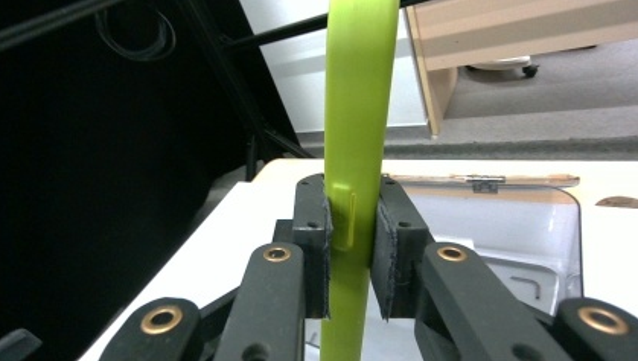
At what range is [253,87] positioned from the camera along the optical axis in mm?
1487

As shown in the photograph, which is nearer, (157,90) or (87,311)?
(87,311)

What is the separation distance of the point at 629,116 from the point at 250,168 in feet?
5.086

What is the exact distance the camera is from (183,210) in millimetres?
1538

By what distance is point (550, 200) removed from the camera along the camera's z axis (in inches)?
10.01

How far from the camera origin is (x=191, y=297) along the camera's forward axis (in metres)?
0.439

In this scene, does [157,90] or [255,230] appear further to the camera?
[157,90]

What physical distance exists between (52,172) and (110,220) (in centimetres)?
25.7

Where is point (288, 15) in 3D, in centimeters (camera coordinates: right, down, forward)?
(-13.4, -72.5, 145.2)

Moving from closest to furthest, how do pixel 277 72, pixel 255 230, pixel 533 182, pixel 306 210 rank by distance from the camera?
pixel 306 210 < pixel 533 182 < pixel 255 230 < pixel 277 72

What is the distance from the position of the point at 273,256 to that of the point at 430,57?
1.451 m

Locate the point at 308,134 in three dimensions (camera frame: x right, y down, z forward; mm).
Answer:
(-62, -264, 1916)

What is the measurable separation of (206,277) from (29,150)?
94.9 cm

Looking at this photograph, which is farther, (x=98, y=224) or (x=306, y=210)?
(x=98, y=224)

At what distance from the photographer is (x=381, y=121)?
79 millimetres

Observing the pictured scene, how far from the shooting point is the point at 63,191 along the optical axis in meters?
1.093

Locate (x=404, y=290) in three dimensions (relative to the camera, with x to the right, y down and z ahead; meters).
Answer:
(0.021, 0.027, 0.081)

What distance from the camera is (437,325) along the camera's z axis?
0.226 feet

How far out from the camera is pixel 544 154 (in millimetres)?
1240

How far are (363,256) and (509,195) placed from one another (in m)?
0.232

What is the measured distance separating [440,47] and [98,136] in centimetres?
133.6

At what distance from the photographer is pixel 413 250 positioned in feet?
0.254

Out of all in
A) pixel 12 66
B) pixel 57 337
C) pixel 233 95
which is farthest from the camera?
pixel 233 95
